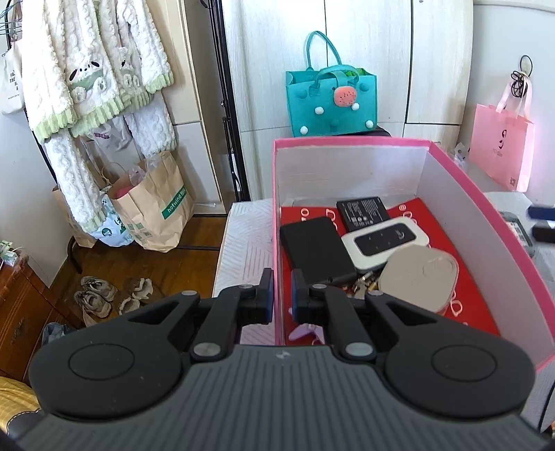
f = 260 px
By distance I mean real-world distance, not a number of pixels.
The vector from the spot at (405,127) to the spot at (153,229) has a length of 114.8 centimetres.
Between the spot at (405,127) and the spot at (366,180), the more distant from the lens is the spot at (405,127).
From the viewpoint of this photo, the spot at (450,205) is 25.7 centimetres away.
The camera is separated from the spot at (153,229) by 92.3 centimetres.
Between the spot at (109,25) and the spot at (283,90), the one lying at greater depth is the spot at (283,90).
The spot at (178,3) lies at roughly 69.2 centimetres from the camera.
